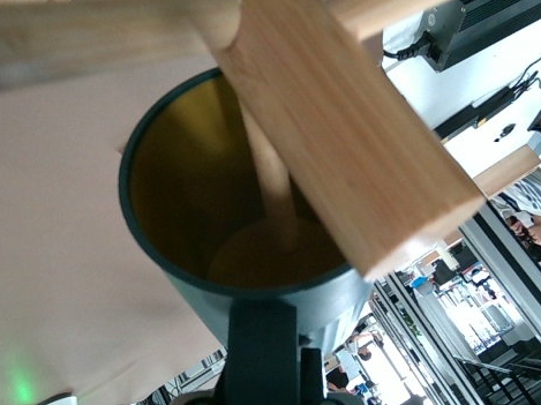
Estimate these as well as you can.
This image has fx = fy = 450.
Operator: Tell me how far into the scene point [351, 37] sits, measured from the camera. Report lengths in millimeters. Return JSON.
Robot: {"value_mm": 79}
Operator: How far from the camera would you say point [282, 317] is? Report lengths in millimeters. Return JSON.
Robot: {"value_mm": 113}
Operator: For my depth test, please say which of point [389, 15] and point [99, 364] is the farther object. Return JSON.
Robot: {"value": "point [99, 364]"}
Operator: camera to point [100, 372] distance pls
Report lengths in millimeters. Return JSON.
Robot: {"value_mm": 1127}
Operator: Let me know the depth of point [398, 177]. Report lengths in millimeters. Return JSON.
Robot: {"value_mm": 67}
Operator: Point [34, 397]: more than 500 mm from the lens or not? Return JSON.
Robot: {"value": true}
